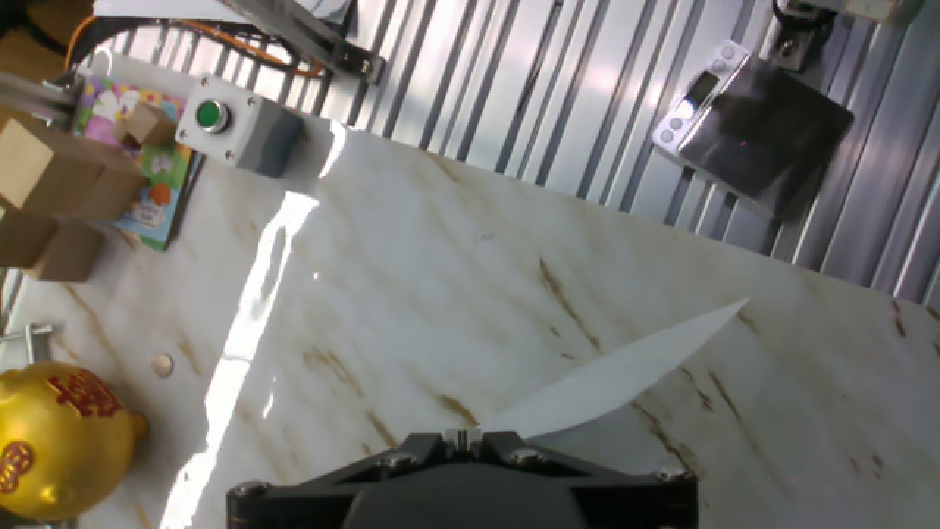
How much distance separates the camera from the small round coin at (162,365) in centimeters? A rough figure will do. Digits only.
69
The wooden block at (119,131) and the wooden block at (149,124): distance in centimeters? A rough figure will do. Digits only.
5
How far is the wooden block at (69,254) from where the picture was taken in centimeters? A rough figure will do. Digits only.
69
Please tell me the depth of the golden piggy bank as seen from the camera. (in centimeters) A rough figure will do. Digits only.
59
